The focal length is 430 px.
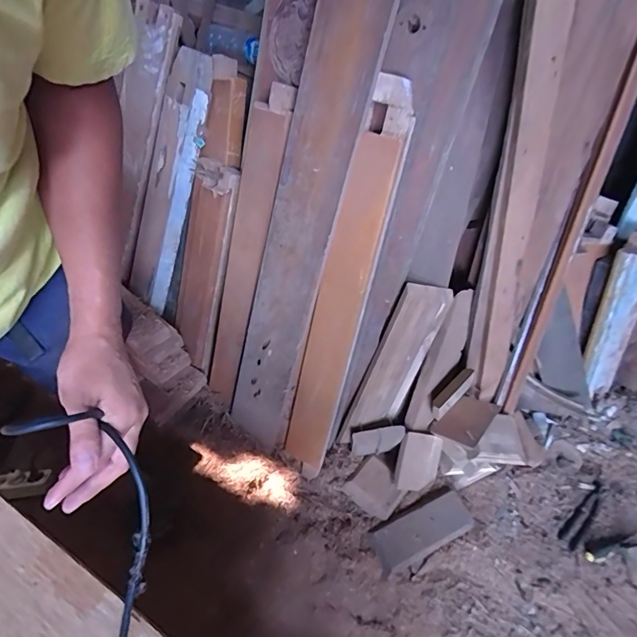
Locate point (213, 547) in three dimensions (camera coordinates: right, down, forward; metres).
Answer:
(-0.257, 0.560, 1.046)

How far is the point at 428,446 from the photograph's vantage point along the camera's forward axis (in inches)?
45.49

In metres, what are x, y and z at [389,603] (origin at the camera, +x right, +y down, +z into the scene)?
(0.164, 0.660, 0.993)

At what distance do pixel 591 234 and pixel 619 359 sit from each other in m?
0.383

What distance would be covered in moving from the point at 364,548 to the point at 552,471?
574 millimetres

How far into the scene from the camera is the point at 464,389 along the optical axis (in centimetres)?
106.0

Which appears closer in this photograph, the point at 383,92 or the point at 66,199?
the point at 66,199

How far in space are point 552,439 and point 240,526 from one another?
901 mm

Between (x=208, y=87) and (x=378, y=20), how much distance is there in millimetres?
510

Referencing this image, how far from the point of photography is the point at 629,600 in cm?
101.6

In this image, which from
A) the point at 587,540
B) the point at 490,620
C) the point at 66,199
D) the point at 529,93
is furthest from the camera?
the point at 587,540

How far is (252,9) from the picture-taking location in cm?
126.1

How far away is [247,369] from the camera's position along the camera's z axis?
1074 millimetres

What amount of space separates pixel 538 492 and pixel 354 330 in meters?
0.706

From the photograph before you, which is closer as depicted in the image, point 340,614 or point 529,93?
point 529,93

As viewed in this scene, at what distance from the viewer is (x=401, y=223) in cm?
91.7

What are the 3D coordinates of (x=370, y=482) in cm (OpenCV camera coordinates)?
(13.7, 43.0, 112.5)

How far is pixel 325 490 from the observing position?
3.701ft

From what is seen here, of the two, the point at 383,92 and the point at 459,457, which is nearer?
the point at 383,92

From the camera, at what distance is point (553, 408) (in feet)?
3.981

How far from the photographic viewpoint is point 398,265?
96.6 centimetres

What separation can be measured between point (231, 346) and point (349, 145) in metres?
0.569

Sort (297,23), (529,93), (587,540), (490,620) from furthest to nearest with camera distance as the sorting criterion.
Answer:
(587,540)
(490,620)
(297,23)
(529,93)
